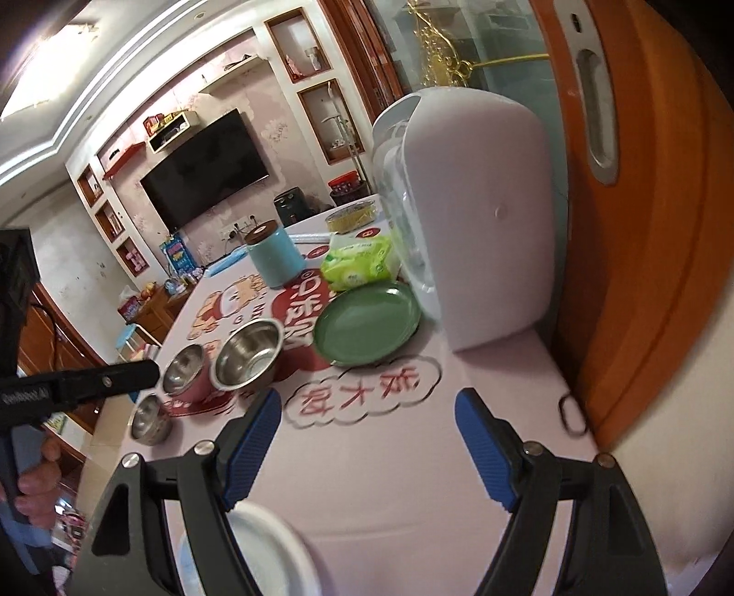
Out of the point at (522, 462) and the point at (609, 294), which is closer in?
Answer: The point at (522, 462).
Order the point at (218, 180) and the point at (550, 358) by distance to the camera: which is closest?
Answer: The point at (550, 358).
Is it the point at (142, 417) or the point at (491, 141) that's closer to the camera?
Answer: The point at (491, 141).
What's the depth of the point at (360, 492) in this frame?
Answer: Roughly 26.2 cm.
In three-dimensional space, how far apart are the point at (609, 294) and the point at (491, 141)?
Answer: Roughly 16.5 cm.
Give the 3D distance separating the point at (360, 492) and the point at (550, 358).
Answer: Roughly 27.5 cm.
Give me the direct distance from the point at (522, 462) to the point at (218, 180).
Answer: Roughly 241.5 cm.
